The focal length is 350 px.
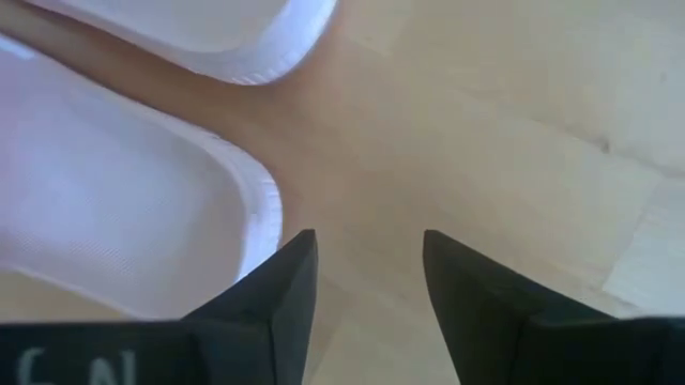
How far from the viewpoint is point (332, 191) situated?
0.146 m

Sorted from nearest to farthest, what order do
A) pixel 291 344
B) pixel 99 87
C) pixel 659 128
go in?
pixel 291 344, pixel 659 128, pixel 99 87

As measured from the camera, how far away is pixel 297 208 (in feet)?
0.488

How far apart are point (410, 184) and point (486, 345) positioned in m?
0.077

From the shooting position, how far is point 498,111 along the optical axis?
5.23 inches

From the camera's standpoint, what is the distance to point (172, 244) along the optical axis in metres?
0.153

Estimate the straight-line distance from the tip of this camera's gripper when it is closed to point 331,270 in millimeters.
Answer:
42

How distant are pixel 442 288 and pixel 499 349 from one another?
25mm

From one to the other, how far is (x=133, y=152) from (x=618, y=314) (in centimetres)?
20.4

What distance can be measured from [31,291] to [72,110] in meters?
0.097

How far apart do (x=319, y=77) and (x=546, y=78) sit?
88 mm

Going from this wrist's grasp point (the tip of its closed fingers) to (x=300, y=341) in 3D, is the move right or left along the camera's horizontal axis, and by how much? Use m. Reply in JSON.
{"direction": "left", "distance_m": 0.020}

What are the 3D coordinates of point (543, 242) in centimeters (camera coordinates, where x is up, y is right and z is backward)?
(-1.8, 7.4, -12.8)

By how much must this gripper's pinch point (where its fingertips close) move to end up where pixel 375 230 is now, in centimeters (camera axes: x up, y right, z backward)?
(0.3, 0.3, -3.4)

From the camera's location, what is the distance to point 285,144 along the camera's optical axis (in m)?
0.150

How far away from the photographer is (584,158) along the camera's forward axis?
4.92 inches

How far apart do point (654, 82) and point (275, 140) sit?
0.141 metres

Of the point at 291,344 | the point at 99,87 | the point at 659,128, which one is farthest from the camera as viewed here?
the point at 99,87

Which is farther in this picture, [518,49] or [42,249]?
[42,249]

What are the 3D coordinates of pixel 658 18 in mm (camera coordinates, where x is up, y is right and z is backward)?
(59, 108, -118)

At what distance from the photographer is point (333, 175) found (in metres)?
0.146

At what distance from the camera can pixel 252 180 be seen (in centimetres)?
14.6

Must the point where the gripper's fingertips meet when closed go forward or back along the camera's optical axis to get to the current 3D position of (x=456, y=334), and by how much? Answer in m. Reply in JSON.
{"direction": "back", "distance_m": 0.024}

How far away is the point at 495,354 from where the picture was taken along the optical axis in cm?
6.9

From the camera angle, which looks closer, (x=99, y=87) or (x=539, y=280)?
(x=539, y=280)

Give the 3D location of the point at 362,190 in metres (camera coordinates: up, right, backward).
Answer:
(0.001, 0.008, -0.144)

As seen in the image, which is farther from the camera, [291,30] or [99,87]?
[99,87]
